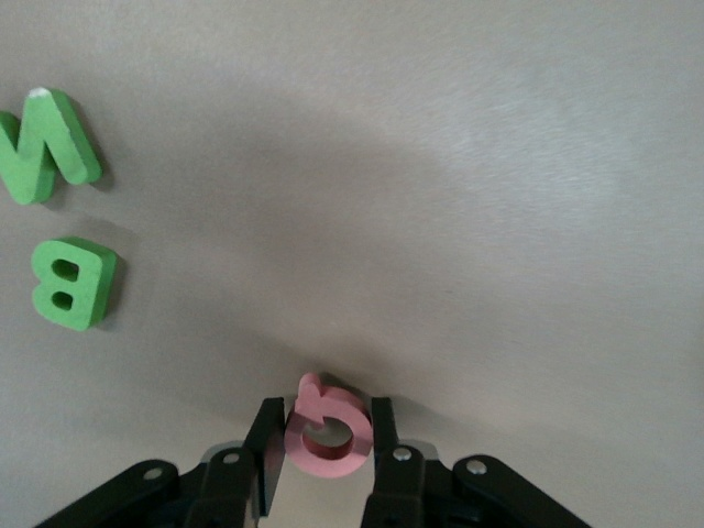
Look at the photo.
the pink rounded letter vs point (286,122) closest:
Point (286,122).
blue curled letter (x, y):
Can't see any blue curled letter.
